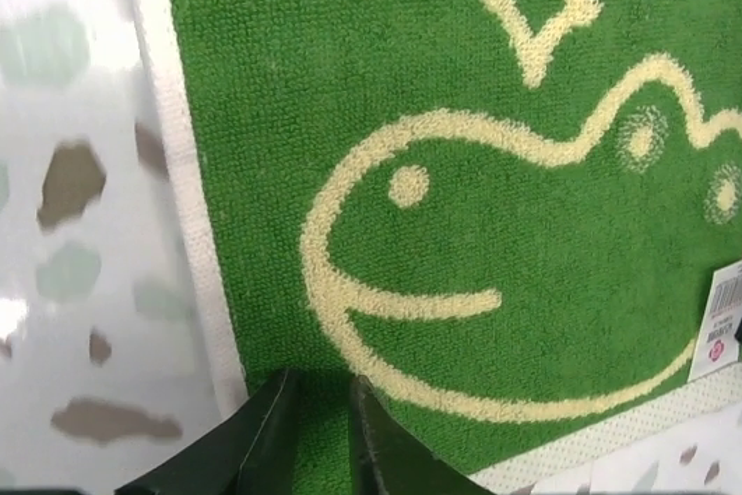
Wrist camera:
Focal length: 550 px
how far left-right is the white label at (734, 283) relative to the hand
right 15.3 centimeters
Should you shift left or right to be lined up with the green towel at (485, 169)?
right
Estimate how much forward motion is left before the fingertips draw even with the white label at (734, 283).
5.6 centimeters
